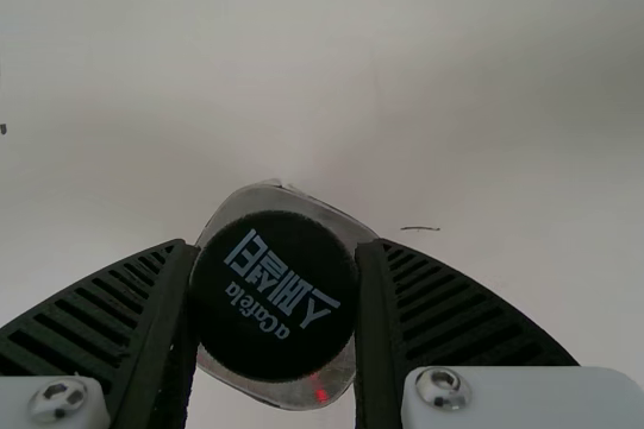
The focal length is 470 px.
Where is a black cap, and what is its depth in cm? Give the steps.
Position in the image: (273, 283)
Edges: (273, 210), (273, 380)
Apparent span = 380 − 210 = 170 px
True span ≈ 3.9 cm
Distance = focal length × true span / apparent span = 470 × 3.9 / 170 = 10.8 cm
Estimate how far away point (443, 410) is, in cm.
6.5
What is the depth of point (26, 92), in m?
0.28
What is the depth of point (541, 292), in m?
0.27
